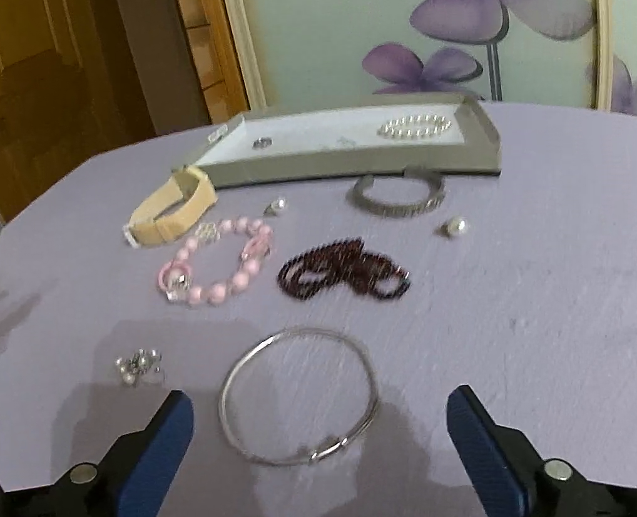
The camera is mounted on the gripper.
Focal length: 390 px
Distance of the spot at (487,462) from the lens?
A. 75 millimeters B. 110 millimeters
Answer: A. 75 millimeters
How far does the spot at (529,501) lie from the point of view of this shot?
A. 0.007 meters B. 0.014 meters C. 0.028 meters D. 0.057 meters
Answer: D. 0.057 meters
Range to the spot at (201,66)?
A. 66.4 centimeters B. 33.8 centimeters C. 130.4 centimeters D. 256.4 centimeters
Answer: D. 256.4 centimeters
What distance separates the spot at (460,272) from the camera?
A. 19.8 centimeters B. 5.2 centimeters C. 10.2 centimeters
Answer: A. 19.8 centimeters
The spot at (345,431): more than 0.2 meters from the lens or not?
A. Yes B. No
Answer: B. No
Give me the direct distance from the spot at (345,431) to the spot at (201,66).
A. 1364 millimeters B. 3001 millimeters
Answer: B. 3001 millimeters
